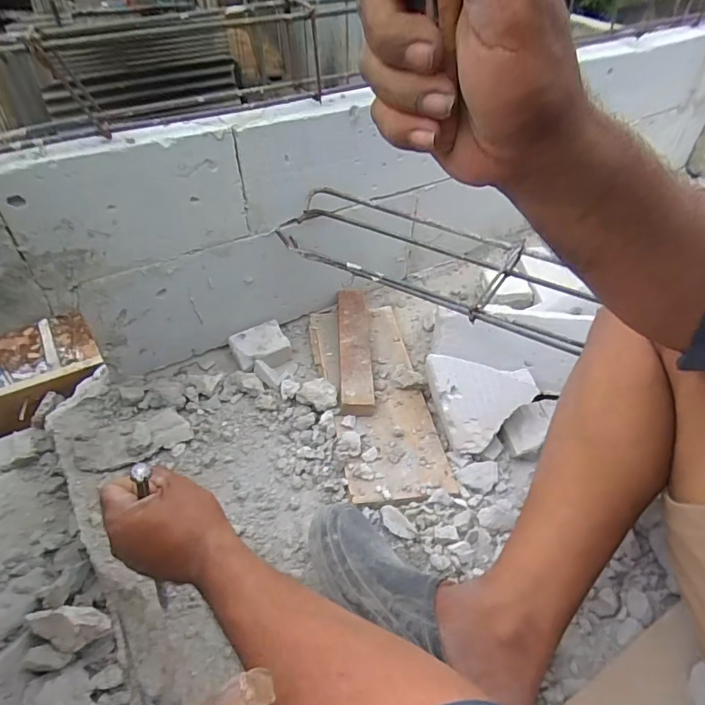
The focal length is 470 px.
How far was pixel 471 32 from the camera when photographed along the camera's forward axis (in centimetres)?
20.0

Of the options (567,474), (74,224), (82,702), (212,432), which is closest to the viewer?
(567,474)

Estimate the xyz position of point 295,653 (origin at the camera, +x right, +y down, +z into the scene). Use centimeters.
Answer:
(-3.4, 18.3, 28.7)

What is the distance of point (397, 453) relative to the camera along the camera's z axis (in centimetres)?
67.9

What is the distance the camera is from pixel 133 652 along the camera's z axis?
0.552 metres

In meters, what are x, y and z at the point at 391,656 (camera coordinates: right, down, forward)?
(0.023, 0.178, 0.276)

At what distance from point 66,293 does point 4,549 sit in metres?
0.374

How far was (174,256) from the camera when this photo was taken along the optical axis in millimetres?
705

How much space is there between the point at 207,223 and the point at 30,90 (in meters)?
0.250

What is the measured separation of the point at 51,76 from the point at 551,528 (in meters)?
0.734

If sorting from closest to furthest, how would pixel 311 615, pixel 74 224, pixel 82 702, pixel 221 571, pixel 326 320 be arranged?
pixel 311 615 → pixel 221 571 → pixel 82 702 → pixel 74 224 → pixel 326 320

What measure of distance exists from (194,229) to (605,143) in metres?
0.589

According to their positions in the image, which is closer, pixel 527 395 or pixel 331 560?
pixel 331 560

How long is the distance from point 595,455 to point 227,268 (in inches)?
23.00

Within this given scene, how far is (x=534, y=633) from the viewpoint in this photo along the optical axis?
1.391 feet

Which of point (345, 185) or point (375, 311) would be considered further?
point (375, 311)

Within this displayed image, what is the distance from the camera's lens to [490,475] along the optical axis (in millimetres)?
653

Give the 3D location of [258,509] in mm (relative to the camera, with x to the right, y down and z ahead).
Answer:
(-126, 212, 637)

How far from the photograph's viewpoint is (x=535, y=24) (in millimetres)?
197

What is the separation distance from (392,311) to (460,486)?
386 millimetres

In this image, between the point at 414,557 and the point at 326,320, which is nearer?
the point at 414,557

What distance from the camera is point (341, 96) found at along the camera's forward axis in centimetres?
71.3

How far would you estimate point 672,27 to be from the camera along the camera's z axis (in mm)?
1011
